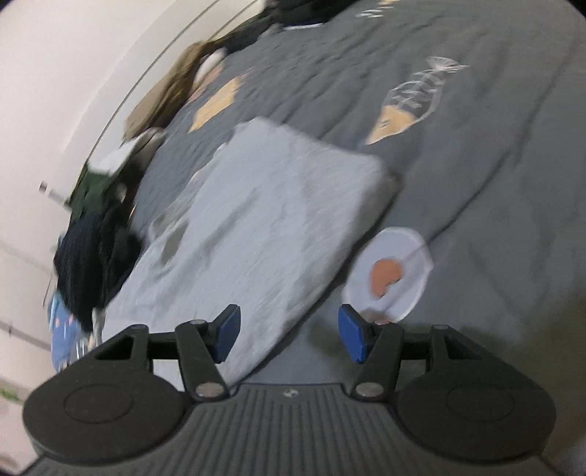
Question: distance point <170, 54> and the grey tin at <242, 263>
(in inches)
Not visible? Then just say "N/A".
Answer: N/A

Question: what is distance of the brown garment to the camera
(in inches)
Not visible? Then just say "N/A".
Answer: 42.8 inches

